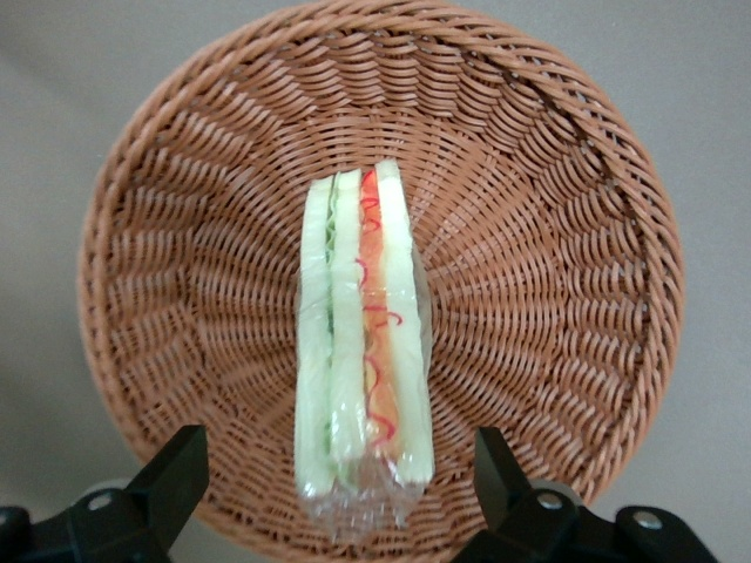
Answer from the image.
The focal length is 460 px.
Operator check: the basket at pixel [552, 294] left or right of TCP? Right.
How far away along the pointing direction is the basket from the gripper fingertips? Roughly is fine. About 10 cm.
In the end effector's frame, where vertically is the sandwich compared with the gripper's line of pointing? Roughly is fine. 3 cm up.
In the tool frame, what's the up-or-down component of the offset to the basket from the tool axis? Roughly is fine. 3 cm up.
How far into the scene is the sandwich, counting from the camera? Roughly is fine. About 18 cm.
